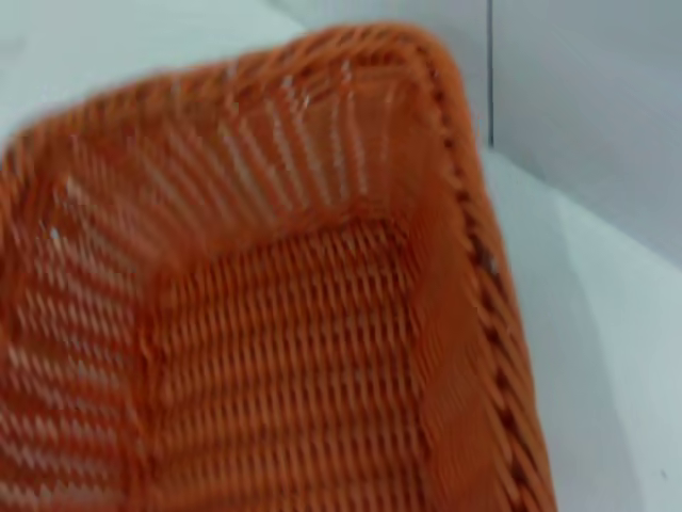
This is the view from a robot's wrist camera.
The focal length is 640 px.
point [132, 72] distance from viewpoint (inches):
17.6
